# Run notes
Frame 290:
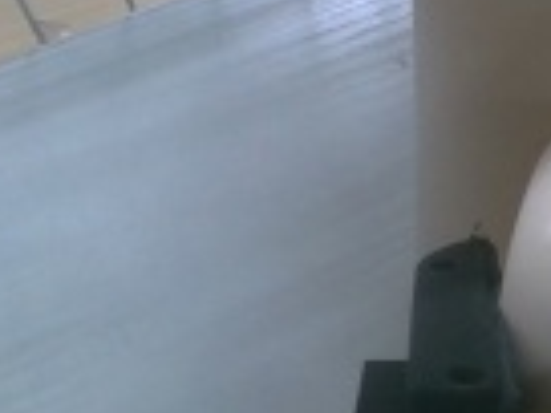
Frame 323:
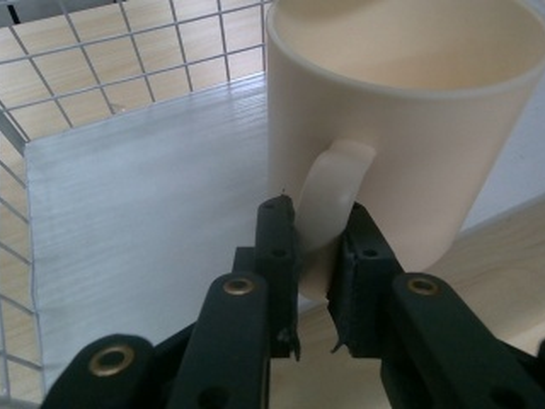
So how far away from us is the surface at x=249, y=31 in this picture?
301 mm.
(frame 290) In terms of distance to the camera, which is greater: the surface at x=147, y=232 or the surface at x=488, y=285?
The surface at x=147, y=232.
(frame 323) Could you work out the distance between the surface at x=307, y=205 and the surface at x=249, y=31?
258 mm.
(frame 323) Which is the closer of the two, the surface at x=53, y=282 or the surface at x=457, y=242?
The surface at x=53, y=282.
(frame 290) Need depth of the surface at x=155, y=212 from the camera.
215 mm.
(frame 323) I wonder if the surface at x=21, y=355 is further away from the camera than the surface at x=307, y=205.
Yes.
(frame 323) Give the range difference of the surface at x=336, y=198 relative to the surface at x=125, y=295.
-76 mm.
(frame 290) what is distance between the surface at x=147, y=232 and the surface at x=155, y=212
6 mm.
